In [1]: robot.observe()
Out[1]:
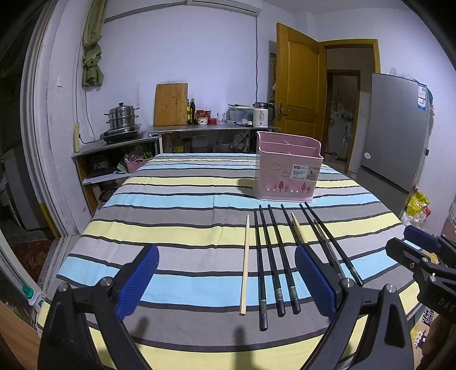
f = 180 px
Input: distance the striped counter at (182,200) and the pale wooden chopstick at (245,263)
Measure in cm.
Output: Around 20.5 cm.
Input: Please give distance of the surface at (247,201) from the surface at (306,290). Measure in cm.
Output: 22.6 cm
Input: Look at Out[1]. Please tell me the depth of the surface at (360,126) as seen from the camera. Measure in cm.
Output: About 217.5 cm.
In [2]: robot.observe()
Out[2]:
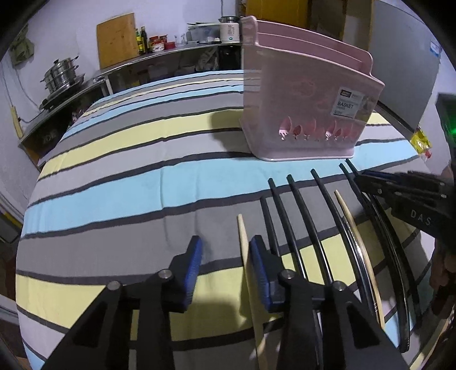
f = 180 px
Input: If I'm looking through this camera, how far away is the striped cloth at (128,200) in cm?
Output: Maybe 14.3 cm.
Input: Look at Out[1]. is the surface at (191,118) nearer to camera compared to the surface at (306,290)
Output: nope
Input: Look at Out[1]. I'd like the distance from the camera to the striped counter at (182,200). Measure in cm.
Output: Depth: 37.2 cm.
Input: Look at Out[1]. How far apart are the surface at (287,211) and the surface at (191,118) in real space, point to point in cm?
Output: It comes to 156.3 cm.
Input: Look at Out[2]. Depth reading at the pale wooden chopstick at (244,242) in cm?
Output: Its depth is about 12.2 cm.
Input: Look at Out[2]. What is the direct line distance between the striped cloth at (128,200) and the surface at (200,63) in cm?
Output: Close to 154.9 cm.
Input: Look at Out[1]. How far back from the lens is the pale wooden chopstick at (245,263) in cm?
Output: Roughly 23.0 cm from the viewpoint.
